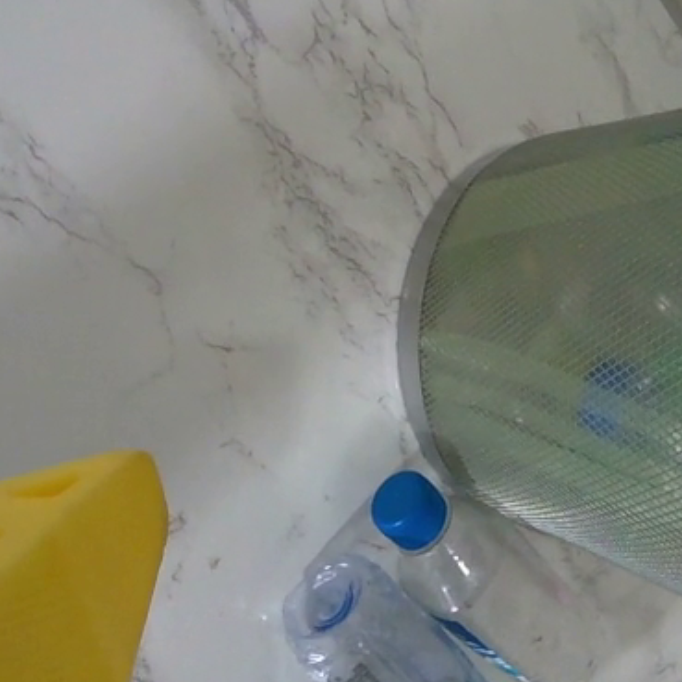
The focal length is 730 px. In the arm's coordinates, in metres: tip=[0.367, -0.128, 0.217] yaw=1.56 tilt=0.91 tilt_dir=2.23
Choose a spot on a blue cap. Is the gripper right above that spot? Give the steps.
Blue cap: at (409, 509)
Spot straight below the gripper: (16, 348)
Offset right in the picture ~ 0.143 m
Offset up in the picture ~ -0.076 m
Picture right, in the arm's axes = (cos(yaw), sin(yaw)) = (cos(1.56), sin(1.56)) = (0.011, 1.000)
Picture up, in the arm's axes = (-sin(yaw), cos(yaw)) = (-1.000, 0.011)
Move = offset right * picture right + offset up * picture up = 0.143 * (0.011, 1.000) + (-0.076) * (-1.000, 0.011) = (0.078, 0.142) m
Goal = tip + move = (0.367, -0.128) + (0.078, 0.142) = (0.445, 0.014) m
Distance to move = sqrt(0.078**2 + 0.142**2) = 0.162 m
Lined up (within 0.02 m)? 0.162 >= 0.02, so no
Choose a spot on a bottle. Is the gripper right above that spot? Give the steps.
Bottle: at (470, 566)
Spot straight below the gripper: (16, 348)
Offset right in the picture ~ 0.171 m
Offset up in the picture ~ -0.107 m
Picture right, in the arm's axes = (cos(yaw), sin(yaw)) = (cos(1.56), sin(1.56)) = (0.011, 1.000)
Picture up, in the arm's axes = (-sin(yaw), cos(yaw)) = (-1.000, 0.011)
Move = offset right * picture right + offset up * picture up = 0.171 * (0.011, 1.000) + (-0.107) * (-1.000, 0.011) = (0.109, 0.170) m
Goal = tip + move = (0.367, -0.128) + (0.109, 0.170) = (0.476, 0.042) m
Distance to move = sqrt(0.109**2 + 0.170**2) = 0.202 m
Lined up (within 0.02 m)? 0.202 >= 0.02, so no
